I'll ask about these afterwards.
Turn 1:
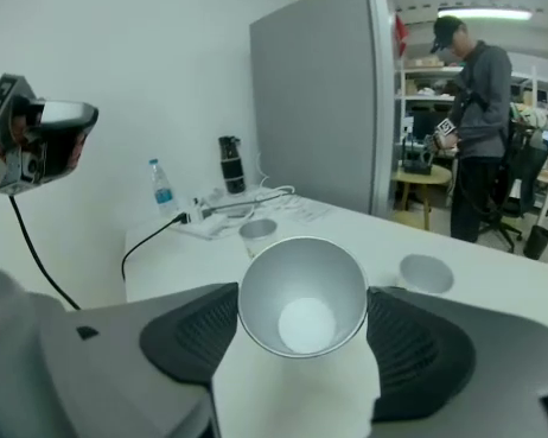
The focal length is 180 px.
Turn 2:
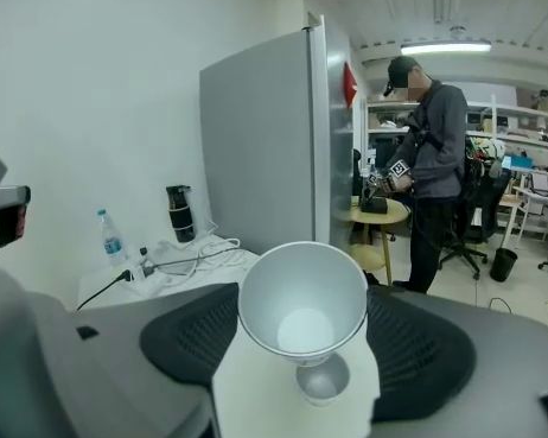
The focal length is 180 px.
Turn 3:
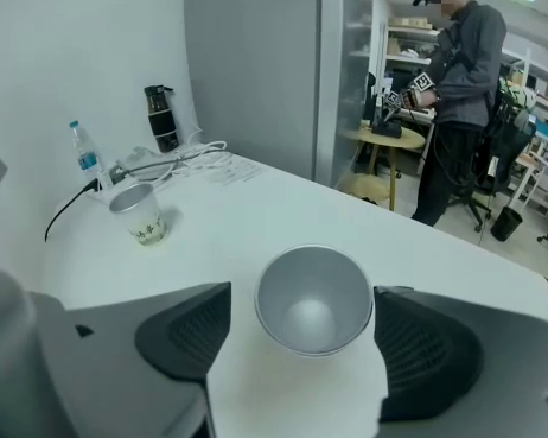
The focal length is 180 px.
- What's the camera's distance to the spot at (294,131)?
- It's 44.7 cm away.
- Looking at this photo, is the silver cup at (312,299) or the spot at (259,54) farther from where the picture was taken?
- The spot at (259,54).
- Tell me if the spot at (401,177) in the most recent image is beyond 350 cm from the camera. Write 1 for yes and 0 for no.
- 0
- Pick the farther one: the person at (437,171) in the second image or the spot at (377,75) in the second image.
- The farther one is the spot at (377,75) in the second image.
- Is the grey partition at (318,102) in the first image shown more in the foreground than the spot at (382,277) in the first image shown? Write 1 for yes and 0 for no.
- 0
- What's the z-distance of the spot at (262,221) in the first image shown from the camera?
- Looks like 37.8 cm.
